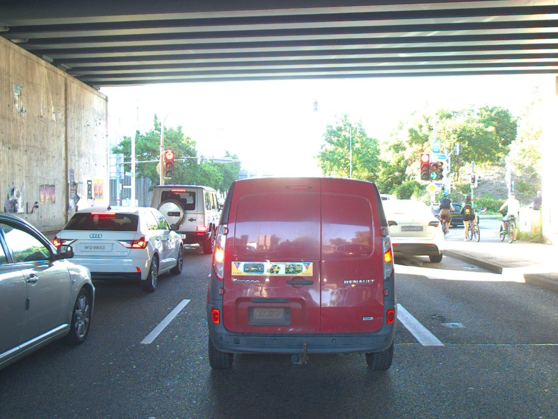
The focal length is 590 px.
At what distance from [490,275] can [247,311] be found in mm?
9338

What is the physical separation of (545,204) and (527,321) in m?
13.0

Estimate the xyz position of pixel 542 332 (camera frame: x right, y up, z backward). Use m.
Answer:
(3.27, -1.45, -7.13)

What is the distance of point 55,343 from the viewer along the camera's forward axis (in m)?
5.96

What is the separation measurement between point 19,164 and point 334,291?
10908mm

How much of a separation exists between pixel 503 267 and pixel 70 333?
10379 millimetres

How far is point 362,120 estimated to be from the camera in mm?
71406

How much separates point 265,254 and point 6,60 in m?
10.5

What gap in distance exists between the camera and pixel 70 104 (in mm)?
16870

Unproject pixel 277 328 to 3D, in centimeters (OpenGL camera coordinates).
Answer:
(-1, -97, -499)

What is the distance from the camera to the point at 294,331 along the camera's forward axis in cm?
501

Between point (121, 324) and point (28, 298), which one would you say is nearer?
point (28, 298)

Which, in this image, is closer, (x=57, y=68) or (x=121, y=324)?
(x=121, y=324)

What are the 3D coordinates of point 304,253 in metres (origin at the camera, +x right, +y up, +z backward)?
(0.22, -0.36, -5.05)

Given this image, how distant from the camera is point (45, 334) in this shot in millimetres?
5526

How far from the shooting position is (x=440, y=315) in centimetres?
819

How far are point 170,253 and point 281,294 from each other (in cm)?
687

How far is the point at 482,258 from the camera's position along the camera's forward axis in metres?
15.3

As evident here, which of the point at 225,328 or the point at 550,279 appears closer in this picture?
the point at 225,328

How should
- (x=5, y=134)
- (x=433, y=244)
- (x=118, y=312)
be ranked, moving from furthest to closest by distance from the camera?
(x=433, y=244)
(x=5, y=134)
(x=118, y=312)

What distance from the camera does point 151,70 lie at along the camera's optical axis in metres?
17.5

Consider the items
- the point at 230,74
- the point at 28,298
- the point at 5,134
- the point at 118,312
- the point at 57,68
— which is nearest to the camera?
the point at 28,298

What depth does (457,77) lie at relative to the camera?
18311 millimetres
